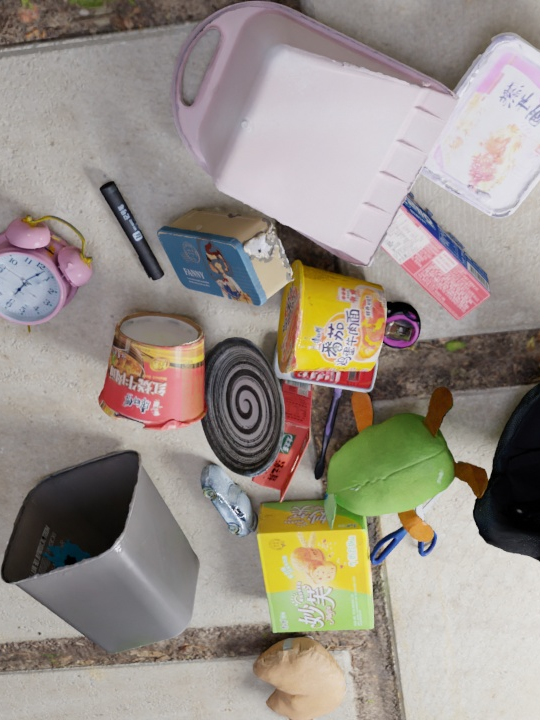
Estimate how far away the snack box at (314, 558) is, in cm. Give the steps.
Opposite edges: (314, 499), (314, 631)
Real span ≈ 19.6 cm
Span in the image = 631 - 499 = 132 px
Focal length ≈ 920 px
Depth = focal length × real span / span in the image = 920 × 19.6 / 132 = 136.6 cm
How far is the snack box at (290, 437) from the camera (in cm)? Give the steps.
Opposite edges: (304, 384), (272, 489)
Real span ≈ 14.4 cm
Span in the image = √((304 - 272)² + (489 - 384)²) = 110 px
Depth = focal length × real span / span in the image = 920 × 14.4 / 110 = 120.4 cm
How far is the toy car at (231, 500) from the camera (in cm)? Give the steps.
Opposite edges: (205, 466), (252, 532)
Real span ≈ 11.5 cm
Span in the image = √((252 - 205)² + (532 - 466)²) = 81 px
Depth = focal length × real span / span in the image = 920 × 11.5 / 81 = 130.6 cm
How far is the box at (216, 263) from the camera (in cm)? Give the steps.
Opposite edges: (158, 237), (291, 269)
Real span ≈ 15.7 cm
Span in the image = √((291 - 158)² + (269 - 237)²) = 137 px
Depth = focal length × real span / span in the image = 920 × 15.7 / 137 = 105.4 cm
